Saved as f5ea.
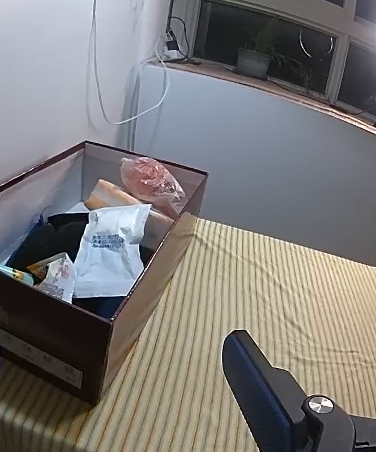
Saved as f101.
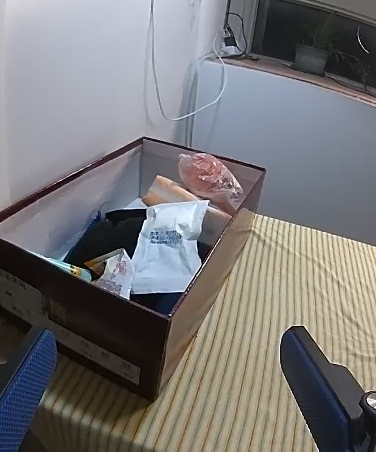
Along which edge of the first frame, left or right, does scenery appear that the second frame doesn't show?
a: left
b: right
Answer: b
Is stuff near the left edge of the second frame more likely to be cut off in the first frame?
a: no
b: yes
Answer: b
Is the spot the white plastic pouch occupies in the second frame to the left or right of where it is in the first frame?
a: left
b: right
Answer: b
